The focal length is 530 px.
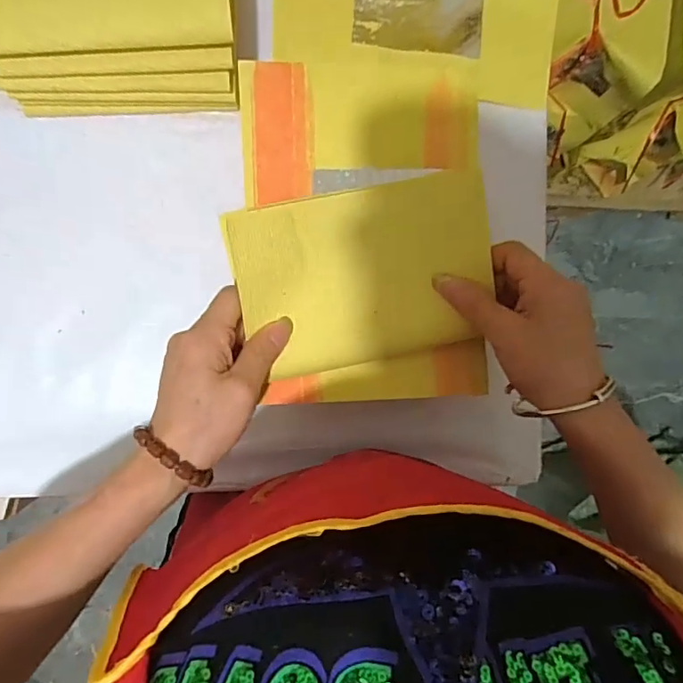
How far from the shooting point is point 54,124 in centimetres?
41.8

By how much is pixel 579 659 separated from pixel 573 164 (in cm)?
109.3

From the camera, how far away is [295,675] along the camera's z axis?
15.7 centimetres

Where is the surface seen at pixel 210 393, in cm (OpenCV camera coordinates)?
(-7.1, 2.8, 28.3)

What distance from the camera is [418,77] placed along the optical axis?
366 mm

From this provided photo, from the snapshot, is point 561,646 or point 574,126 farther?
point 574,126

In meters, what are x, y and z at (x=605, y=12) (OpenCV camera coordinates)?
(0.369, -0.460, 0.758)

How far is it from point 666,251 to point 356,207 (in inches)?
55.19

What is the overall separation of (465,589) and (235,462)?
0.29m

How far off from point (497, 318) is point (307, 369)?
12.1 cm

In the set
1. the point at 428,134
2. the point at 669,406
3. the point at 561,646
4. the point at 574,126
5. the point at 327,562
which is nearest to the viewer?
the point at 561,646

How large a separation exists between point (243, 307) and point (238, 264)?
0.03 m

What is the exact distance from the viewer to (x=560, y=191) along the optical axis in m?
1.25

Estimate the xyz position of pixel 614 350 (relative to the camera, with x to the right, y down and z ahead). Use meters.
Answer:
(0.753, 0.025, 1.468)

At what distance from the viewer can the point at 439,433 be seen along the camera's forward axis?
1.528ft

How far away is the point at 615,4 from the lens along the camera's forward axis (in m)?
0.75

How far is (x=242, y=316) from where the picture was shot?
1.036 ft

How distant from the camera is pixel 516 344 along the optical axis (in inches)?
12.39

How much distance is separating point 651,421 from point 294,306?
56.38 inches

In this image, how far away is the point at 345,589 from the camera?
7.09 inches

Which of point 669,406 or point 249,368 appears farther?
point 669,406

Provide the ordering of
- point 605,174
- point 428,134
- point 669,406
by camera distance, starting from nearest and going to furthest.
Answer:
point 428,134 < point 605,174 < point 669,406
